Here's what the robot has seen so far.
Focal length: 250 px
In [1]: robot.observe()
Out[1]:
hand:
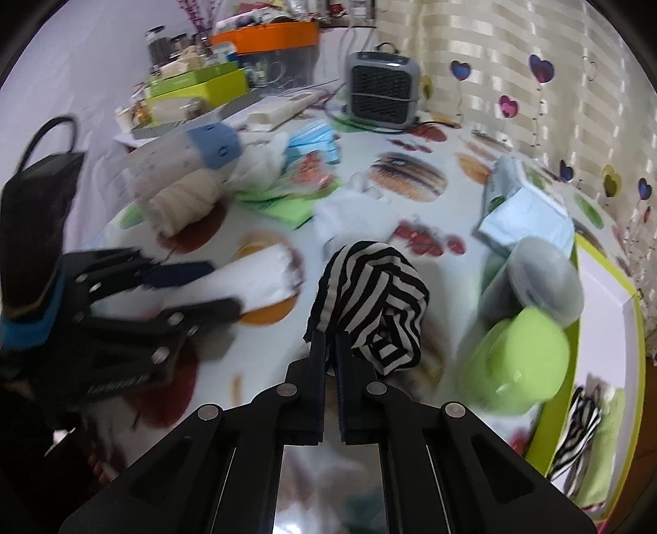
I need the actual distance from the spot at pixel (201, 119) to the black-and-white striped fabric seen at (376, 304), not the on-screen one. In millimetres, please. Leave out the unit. 274
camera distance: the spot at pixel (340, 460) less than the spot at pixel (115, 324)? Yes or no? No.
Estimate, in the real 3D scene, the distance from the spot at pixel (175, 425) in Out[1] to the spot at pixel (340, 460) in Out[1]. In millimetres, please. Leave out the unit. 111
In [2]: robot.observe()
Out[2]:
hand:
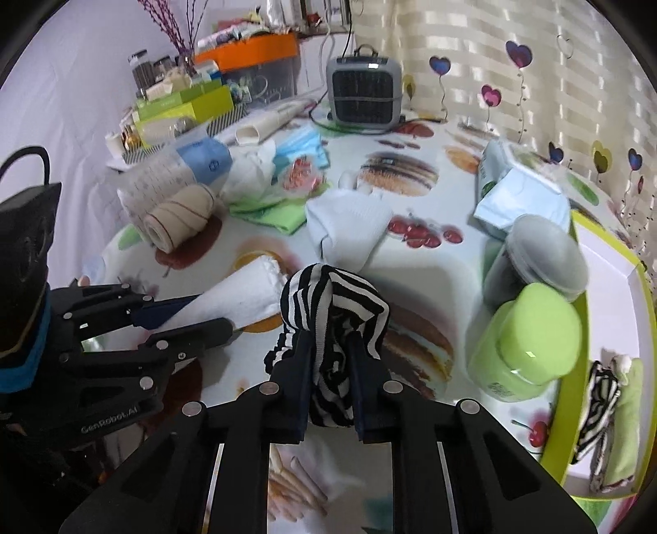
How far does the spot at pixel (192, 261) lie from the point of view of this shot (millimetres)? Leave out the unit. 218
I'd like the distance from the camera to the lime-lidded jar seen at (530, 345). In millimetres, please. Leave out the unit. 83
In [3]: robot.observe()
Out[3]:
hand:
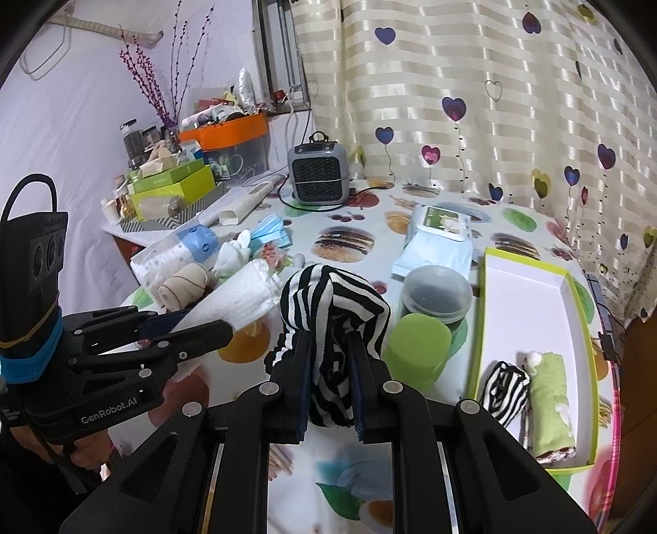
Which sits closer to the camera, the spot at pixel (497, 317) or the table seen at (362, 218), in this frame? spot at pixel (497, 317)
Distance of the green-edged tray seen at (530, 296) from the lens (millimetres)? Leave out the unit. 262
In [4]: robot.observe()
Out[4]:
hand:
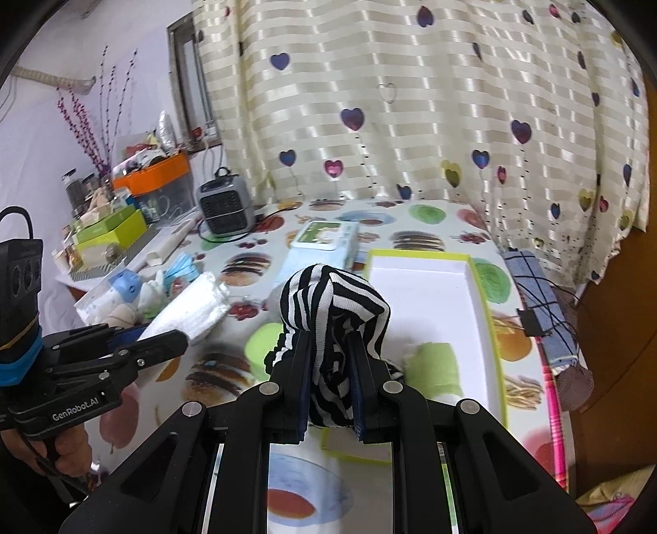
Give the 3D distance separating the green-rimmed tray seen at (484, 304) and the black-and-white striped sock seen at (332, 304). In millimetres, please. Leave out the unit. 230
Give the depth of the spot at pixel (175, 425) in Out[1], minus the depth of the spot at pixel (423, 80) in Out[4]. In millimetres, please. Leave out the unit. -301
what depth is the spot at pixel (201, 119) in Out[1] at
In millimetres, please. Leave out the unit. 223
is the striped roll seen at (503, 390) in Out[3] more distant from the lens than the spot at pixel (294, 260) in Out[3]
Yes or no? No.
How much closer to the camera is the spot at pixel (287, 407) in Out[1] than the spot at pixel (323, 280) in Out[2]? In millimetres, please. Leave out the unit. 43
